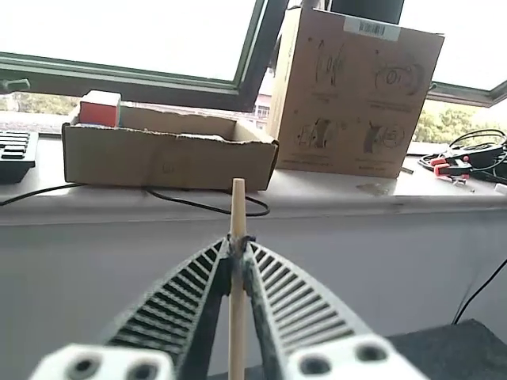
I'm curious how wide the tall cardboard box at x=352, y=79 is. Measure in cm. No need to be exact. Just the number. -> 19
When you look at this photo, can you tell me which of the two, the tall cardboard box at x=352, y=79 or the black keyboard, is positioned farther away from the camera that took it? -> tall cardboard box
